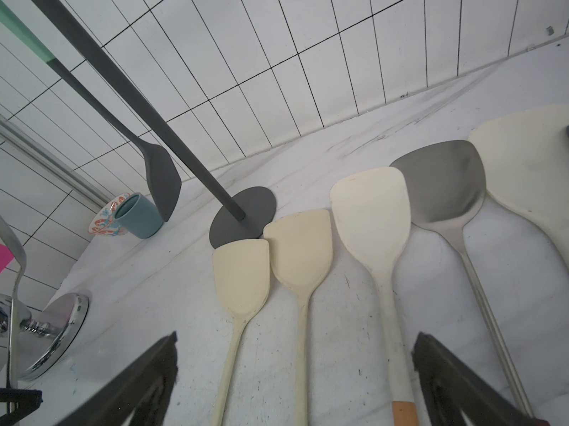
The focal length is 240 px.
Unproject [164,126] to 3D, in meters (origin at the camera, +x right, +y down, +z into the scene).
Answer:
(-0.156, -0.105, 0.317)

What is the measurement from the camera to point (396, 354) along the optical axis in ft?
0.68

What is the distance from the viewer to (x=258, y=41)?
43.5 cm

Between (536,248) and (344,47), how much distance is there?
391 millimetres

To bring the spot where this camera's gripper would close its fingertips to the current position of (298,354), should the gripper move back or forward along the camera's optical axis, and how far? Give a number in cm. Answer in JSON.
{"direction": "forward", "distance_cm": 15.3}

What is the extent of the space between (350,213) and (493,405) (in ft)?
0.80

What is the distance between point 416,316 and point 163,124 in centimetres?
35.9

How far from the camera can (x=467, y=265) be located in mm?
224

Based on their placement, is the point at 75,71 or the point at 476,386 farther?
the point at 75,71

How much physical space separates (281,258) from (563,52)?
503mm

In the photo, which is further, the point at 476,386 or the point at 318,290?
the point at 318,290

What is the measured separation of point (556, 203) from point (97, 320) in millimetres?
678

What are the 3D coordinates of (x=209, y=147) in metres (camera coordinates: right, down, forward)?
(-0.189, -0.154, 0.611)

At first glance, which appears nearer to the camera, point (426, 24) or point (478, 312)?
point (478, 312)

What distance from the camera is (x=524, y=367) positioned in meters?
0.17

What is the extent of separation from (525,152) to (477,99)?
0.547 ft

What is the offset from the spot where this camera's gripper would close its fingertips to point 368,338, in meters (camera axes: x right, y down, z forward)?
(0.078, 0.066, 0.138)

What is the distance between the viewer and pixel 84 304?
50.0cm

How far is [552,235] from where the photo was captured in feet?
0.67

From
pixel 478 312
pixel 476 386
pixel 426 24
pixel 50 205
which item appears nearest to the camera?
pixel 476 386

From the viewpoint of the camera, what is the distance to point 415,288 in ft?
0.78

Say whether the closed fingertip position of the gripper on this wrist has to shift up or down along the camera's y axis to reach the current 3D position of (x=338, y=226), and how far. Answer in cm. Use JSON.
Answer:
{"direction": "up", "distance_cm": 3.5}

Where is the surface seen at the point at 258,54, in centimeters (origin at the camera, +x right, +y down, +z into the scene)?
(-4.8, -27.9, 45.1)

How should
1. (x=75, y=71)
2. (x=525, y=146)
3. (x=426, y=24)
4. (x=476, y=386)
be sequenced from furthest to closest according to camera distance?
(x=75, y=71) > (x=426, y=24) > (x=525, y=146) > (x=476, y=386)

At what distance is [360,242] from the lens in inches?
11.11

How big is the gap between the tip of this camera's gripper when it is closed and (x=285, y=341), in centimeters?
19.6

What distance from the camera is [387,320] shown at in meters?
0.23
